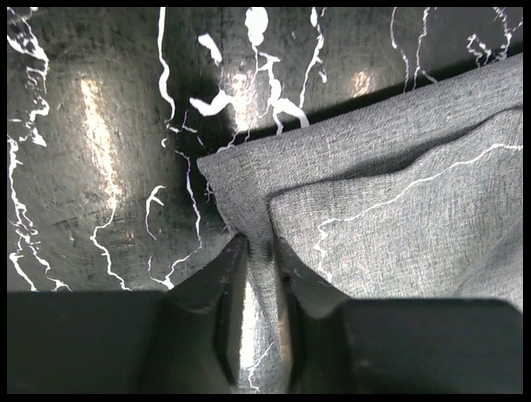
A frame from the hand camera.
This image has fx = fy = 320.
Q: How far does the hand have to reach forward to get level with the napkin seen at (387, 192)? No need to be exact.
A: approx. 2 centimeters
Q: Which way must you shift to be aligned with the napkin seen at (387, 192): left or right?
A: right
